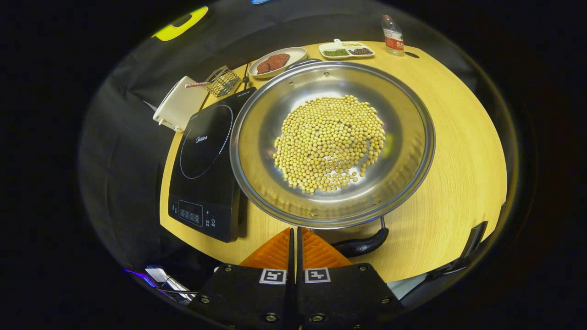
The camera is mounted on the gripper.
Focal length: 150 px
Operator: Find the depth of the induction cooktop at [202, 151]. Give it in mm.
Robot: 263 millimeters
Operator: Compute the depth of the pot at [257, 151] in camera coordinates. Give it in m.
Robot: 0.216 meters
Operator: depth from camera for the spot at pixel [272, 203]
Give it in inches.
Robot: 6.5 inches
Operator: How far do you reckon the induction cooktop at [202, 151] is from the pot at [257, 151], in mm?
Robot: 146 millimeters
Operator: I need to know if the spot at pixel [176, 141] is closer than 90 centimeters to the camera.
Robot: Yes
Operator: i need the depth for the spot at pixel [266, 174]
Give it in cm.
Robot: 20.3 centimeters
